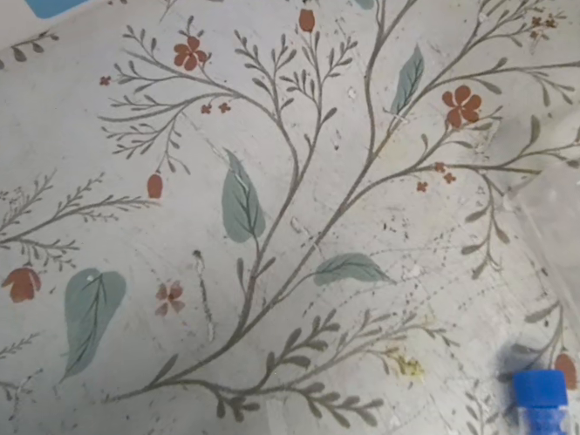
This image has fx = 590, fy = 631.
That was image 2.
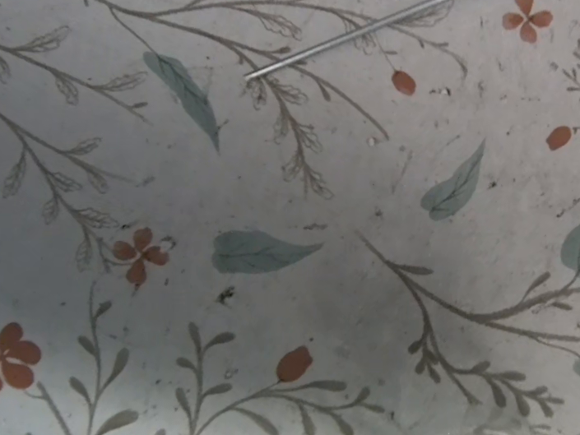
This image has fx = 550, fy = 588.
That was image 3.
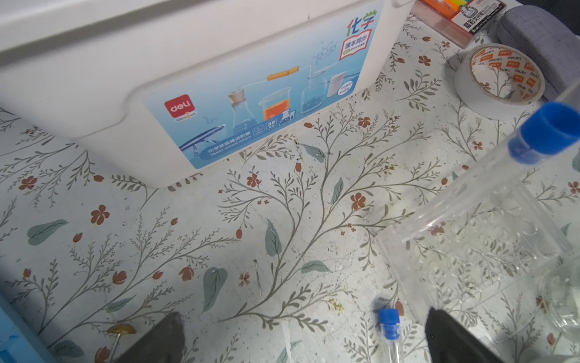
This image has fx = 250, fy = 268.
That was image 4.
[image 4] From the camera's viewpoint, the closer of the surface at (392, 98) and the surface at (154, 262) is the surface at (154, 262).
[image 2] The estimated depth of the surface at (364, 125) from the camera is 8.5 inches.
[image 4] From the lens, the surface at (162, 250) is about 9.0 inches away.
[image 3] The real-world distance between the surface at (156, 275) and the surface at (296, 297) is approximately 1.6 inches.
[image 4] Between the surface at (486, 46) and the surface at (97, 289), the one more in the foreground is the surface at (97, 289).
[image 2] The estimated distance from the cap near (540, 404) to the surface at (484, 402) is 0.7 inches.
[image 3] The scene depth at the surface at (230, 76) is 7.2 inches.
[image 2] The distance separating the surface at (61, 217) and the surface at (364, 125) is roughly 4.4 inches.
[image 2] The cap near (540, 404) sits 7.1 inches from the camera.
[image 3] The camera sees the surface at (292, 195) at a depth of 6.9 inches.
